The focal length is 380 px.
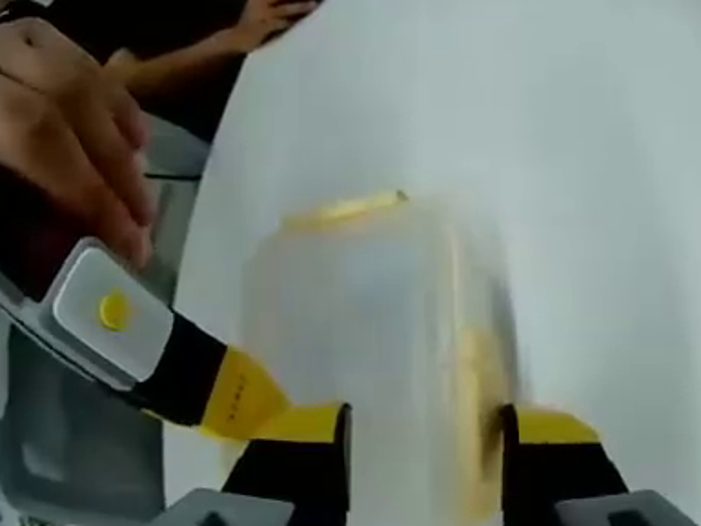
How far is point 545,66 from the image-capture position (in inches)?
8.25

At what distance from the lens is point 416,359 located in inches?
7.78

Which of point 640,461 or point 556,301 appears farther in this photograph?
point 556,301

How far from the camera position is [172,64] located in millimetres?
520

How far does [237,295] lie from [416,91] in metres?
0.208

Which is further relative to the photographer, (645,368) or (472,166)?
(472,166)

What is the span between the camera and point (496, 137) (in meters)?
0.214

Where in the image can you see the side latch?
(472, 379)

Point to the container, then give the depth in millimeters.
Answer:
[366, 397], 206 millimeters

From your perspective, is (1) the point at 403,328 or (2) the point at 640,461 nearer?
(2) the point at 640,461

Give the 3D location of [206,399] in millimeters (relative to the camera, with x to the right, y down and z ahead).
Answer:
(-41, 37, 97)

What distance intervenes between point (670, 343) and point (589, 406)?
4.8 cm

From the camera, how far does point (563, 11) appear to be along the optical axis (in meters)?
0.216

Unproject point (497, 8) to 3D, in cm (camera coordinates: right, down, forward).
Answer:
(11.4, -21.2, 25.3)

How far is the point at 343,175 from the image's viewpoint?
0.275 meters

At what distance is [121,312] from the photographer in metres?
0.079

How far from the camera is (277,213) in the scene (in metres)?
0.303

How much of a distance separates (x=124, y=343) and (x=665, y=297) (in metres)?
0.203
